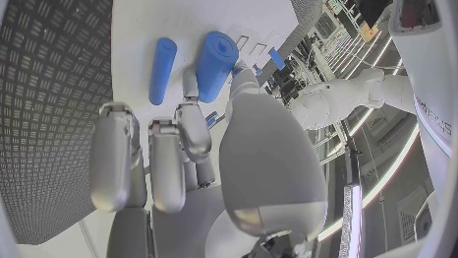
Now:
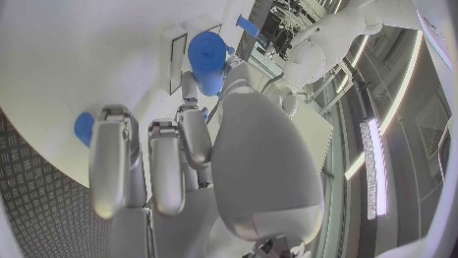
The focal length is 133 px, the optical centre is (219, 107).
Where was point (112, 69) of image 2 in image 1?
[202, 23]
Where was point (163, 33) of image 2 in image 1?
[236, 26]
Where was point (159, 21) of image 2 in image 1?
[238, 15]
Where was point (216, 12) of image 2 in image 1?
[263, 34]
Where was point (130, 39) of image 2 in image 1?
[221, 12]
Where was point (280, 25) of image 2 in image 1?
[291, 73]
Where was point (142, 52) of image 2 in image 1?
[220, 28]
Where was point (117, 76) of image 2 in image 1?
[200, 31]
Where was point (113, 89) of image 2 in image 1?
[192, 38]
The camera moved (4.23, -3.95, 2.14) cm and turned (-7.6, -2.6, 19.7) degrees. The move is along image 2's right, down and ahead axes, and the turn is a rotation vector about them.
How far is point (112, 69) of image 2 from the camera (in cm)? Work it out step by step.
Same point in image 1: (202, 23)
Lens distortion: too large to triangulate
Depth ≈ 7.1 cm
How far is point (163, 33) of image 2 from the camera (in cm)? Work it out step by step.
Same point in image 1: (236, 26)
Lens distortion: too large to triangulate
Depth ≈ 9.8 cm
